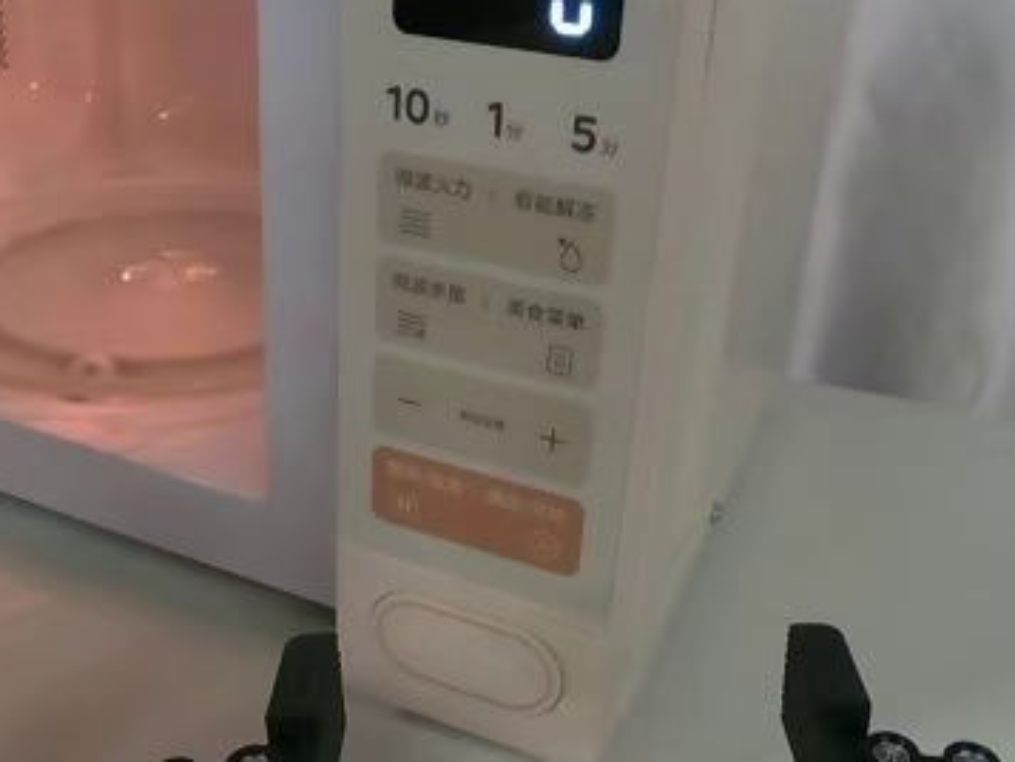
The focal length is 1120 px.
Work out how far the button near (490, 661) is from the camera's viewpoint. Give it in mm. 318 millimeters
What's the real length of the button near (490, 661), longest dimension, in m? 0.059 meters
